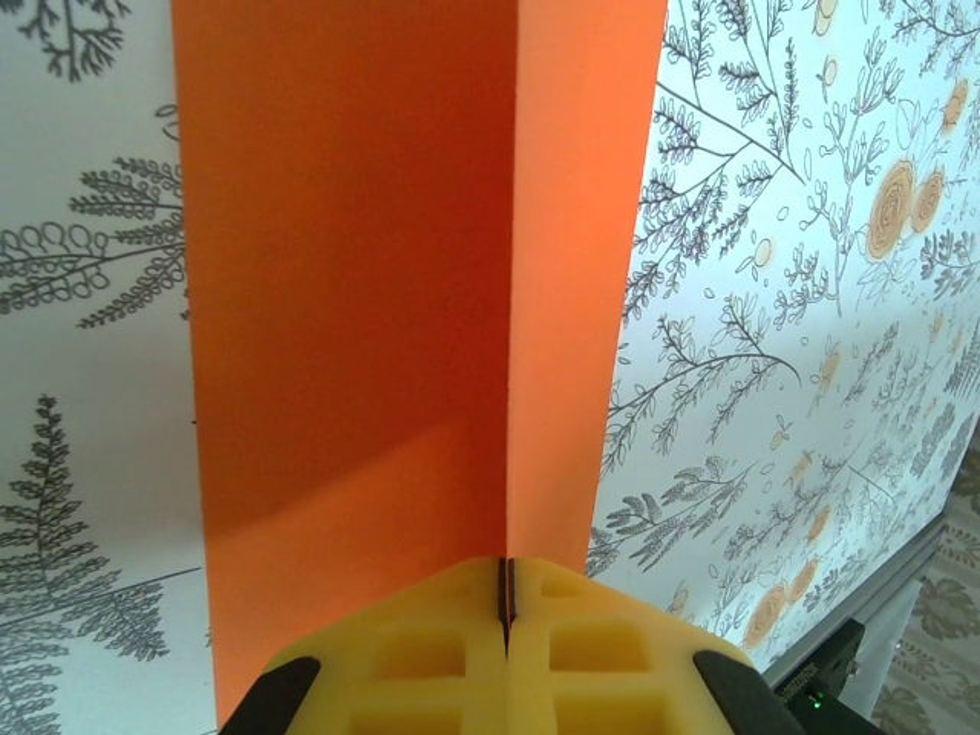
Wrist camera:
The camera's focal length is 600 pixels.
If the gripper were to line up with the paper located at (352,307), would it shift left or right?
left
To line the tool tip up with the paper located at (352,307), do you move up or down in the image?
up
How far does the hand have to reach forward to get level with the paper located at (352,307)?
1 in
